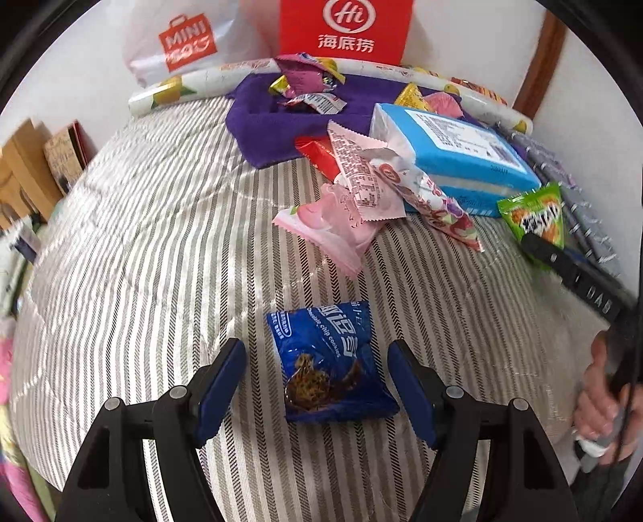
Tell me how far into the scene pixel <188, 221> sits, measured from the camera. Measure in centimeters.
16.0 centimeters.
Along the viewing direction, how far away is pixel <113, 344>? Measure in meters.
0.110 meters.
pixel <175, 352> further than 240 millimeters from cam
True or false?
False.
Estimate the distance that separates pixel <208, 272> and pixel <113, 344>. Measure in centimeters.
8.0 centimeters.
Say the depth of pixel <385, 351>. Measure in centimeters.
12.5 centimeters.
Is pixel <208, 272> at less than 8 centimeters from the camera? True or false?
False.
